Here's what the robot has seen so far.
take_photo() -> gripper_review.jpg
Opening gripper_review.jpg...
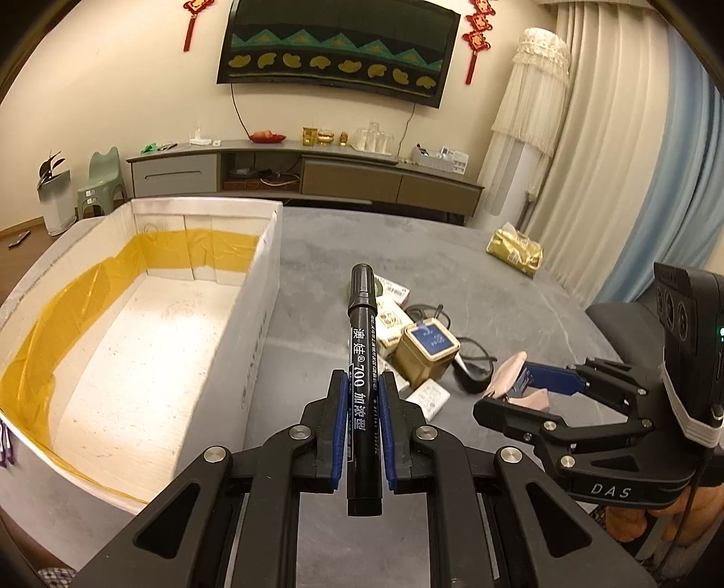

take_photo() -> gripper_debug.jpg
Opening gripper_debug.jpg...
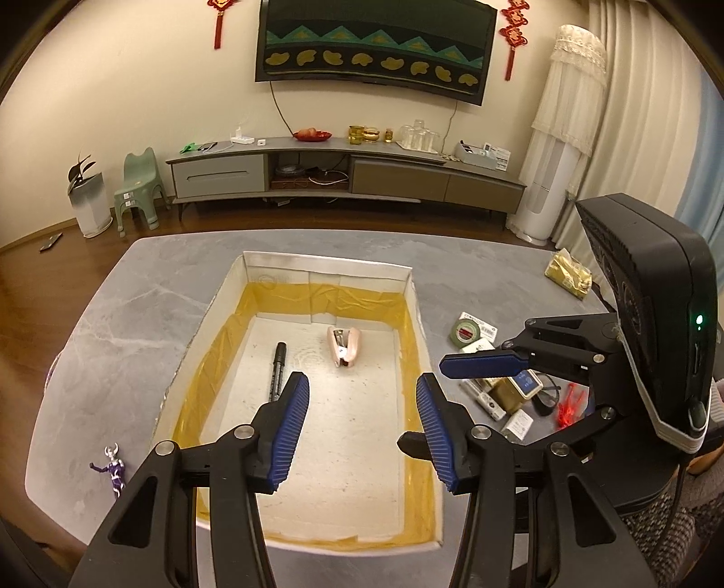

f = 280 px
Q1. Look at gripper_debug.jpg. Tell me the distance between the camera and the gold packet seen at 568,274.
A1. 56.5 cm

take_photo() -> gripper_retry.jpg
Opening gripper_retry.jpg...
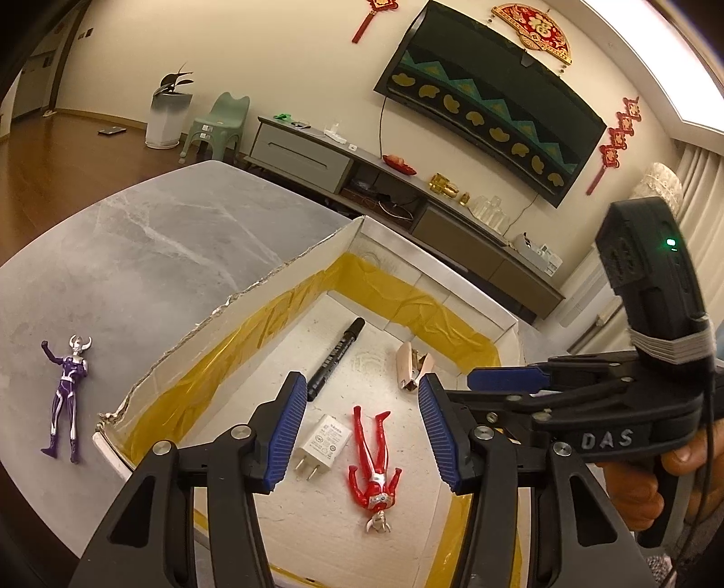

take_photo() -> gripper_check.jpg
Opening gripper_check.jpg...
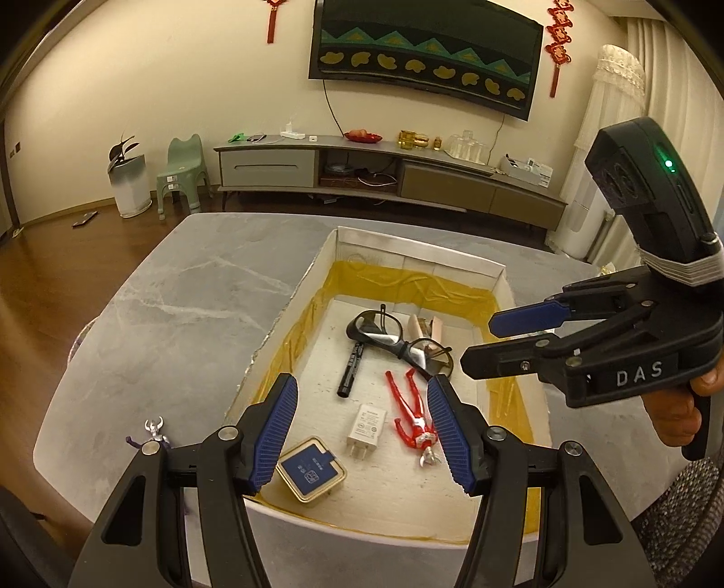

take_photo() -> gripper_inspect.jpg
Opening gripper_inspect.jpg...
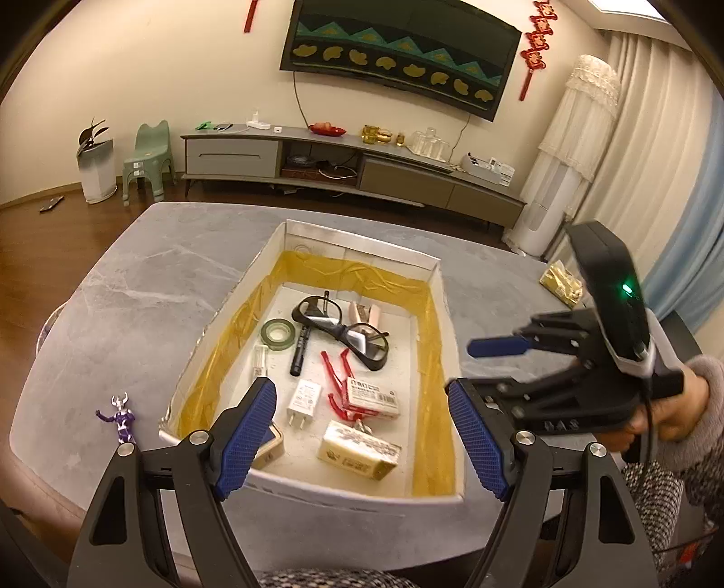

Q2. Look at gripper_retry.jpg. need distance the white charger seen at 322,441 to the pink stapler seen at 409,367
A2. 13.8 cm

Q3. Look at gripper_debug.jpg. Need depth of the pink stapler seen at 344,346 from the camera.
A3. 37.1 cm

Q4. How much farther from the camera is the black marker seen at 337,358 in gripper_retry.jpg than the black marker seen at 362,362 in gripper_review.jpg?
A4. 16.0 cm

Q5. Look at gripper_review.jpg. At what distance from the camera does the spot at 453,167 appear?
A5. 172.7 cm

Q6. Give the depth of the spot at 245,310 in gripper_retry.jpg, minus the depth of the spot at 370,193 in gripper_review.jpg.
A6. -139.2 cm

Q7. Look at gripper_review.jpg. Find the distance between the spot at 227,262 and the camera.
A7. 32.5 cm

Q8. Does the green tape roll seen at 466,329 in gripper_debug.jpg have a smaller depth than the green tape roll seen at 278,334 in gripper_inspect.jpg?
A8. no

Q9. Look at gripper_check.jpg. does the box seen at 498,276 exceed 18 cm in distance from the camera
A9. yes

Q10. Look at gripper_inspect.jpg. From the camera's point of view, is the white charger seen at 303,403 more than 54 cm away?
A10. no

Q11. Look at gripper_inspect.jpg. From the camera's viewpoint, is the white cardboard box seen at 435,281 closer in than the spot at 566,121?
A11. yes

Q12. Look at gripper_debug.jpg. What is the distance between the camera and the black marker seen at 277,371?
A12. 33.8 cm

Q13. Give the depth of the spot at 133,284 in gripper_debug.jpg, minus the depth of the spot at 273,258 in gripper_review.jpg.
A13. 17.1 cm

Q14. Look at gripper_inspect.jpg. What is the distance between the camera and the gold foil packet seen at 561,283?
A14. 63.2 cm

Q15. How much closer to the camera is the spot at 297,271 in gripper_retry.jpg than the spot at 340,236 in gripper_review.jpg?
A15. 31.7 cm

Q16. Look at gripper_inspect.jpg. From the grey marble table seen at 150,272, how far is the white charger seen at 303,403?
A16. 37.4 cm

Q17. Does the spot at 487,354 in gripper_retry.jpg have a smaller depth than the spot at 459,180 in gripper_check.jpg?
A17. yes

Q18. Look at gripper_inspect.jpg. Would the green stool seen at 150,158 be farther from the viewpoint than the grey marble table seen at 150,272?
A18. yes

